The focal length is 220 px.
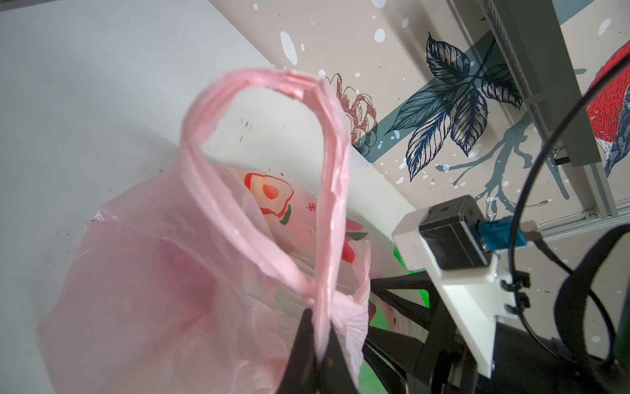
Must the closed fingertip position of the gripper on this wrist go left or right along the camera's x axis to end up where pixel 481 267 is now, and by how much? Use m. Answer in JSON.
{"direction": "right", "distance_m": 0.094}

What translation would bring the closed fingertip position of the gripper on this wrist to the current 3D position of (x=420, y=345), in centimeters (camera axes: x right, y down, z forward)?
(7.3, 4.7, 5.4)

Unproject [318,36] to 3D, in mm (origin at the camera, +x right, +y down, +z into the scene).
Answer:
(11, -319, 482)

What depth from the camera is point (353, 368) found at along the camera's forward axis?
0.14 metres

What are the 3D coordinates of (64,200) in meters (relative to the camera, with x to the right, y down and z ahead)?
(-0.213, 0.006, 0.189)

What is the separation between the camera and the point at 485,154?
620 millimetres

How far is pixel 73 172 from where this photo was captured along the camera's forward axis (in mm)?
200

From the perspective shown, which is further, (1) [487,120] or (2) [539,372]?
(1) [487,120]

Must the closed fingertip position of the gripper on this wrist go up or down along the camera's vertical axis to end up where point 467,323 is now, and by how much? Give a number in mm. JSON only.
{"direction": "down", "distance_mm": 24}

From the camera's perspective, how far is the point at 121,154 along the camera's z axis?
0.763ft

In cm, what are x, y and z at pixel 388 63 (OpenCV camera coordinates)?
(16.9, -27.5, 50.2)

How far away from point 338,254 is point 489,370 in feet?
0.42

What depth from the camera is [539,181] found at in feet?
2.11

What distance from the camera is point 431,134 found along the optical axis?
0.60 meters

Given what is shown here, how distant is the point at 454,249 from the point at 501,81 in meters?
0.57

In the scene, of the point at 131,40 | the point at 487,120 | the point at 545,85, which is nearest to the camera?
the point at 131,40

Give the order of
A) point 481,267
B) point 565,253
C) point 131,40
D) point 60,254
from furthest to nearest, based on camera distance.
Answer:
point 565,253 → point 131,40 → point 60,254 → point 481,267

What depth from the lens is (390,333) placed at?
6.55 inches

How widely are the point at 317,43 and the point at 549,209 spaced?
84.7 centimetres

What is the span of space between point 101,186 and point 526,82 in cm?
57.2

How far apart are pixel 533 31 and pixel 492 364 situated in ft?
1.27

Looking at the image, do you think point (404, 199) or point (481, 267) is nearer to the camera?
point (481, 267)

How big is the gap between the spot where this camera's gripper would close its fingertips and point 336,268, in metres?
0.02

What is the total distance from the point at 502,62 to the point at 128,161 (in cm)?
68.5

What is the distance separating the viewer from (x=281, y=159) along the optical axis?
39.9cm

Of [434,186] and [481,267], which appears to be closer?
[481,267]

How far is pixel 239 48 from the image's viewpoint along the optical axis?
45.4 cm
